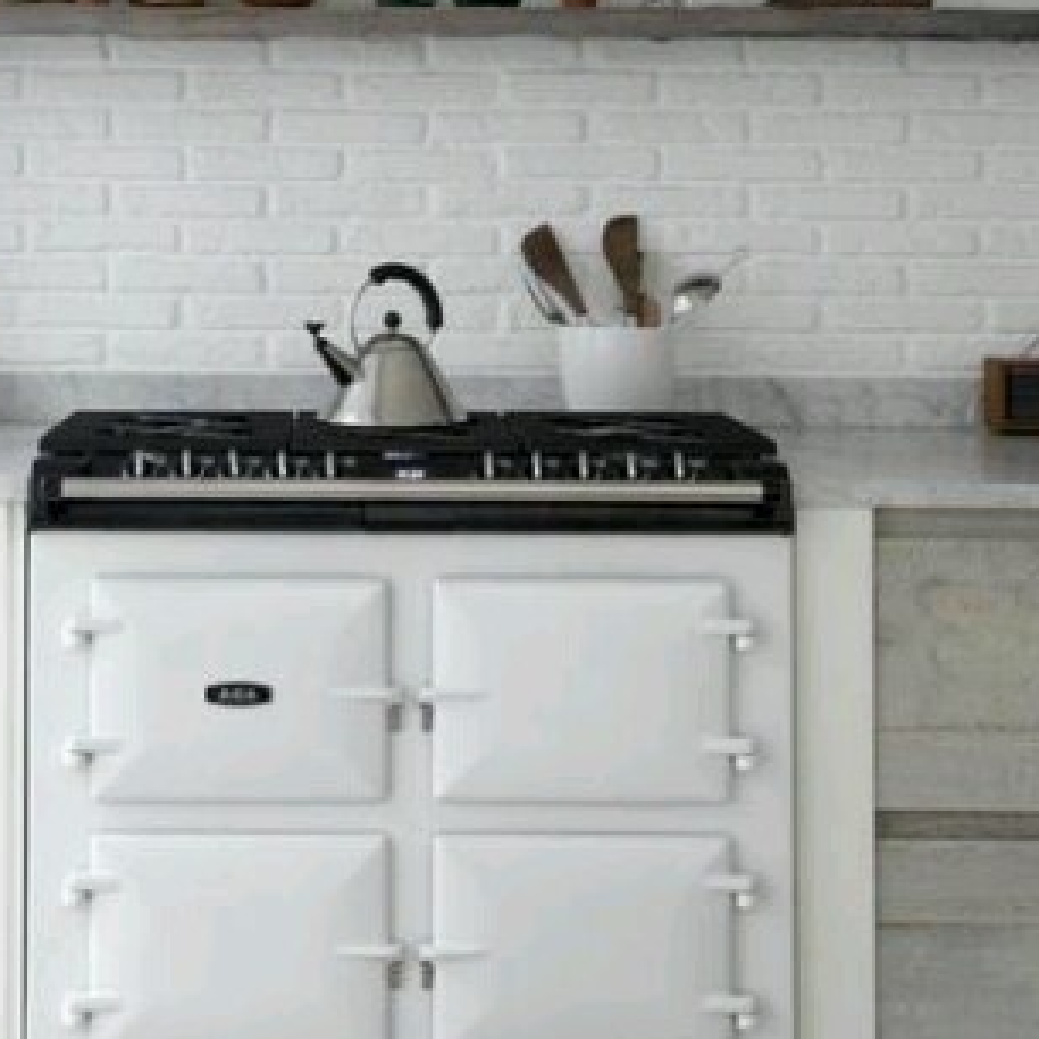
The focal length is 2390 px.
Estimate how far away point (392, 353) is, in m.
3.455
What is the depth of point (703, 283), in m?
3.775
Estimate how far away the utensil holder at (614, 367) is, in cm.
373.6
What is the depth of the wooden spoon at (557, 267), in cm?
387.9
